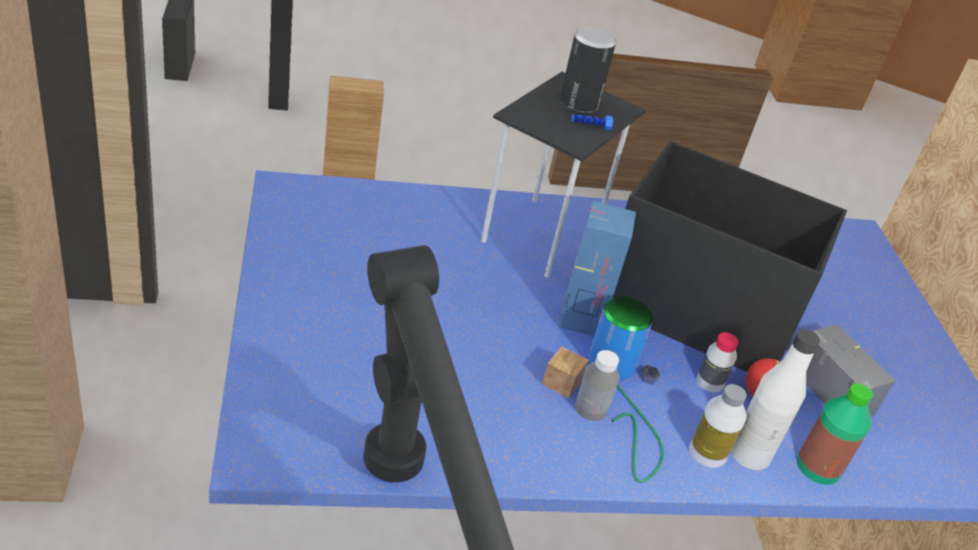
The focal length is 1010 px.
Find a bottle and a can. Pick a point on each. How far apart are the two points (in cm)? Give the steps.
Bottle: pixel (717, 363), depth ≈ 149.5 cm
Can: pixel (587, 69), depth ≈ 155.3 cm
Difference in the image plane ≈ 48.7 cm
Depth difference = 155.3 - 149.5 = 5.8 cm
Straight-line distance = √(difference in the image plane² + depth difference²) = √(48.7² + 5.8²) = 49.0 cm
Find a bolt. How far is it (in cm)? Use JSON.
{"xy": [594, 121], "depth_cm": 157.1}
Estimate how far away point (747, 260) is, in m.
1.474
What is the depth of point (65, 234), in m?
2.558
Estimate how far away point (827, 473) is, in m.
1.407
